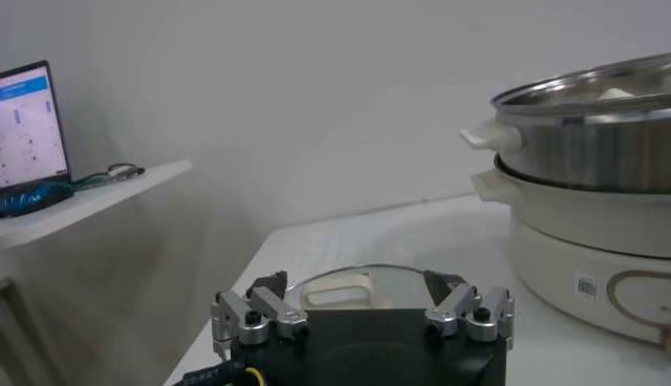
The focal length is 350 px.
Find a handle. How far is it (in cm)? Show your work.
Location: (493, 135)
Endpoints: (461, 135), (520, 135)
Size in pixels = 520 - 461 = 59 px
True size ≈ 6.1 cm
Distance = focal length × true size / size in pixels = 350 × 6.1 / 59 = 36.2 cm
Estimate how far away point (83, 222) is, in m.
0.85
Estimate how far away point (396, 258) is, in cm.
54.6
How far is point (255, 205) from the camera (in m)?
0.79
